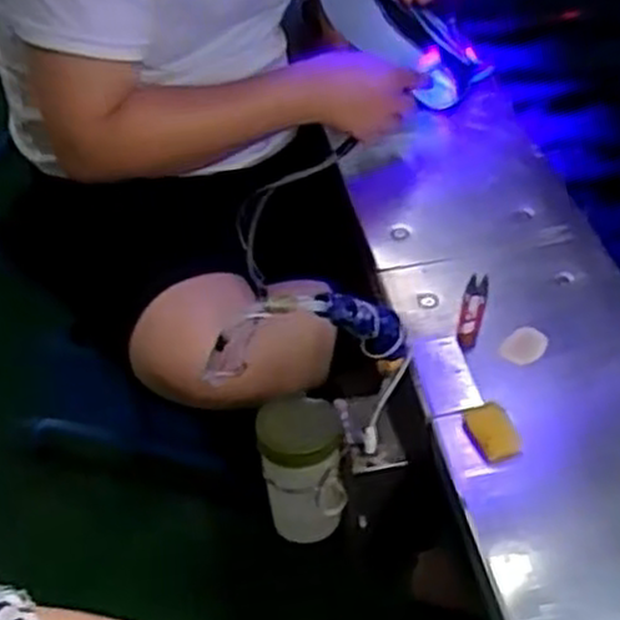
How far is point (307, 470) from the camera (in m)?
0.780
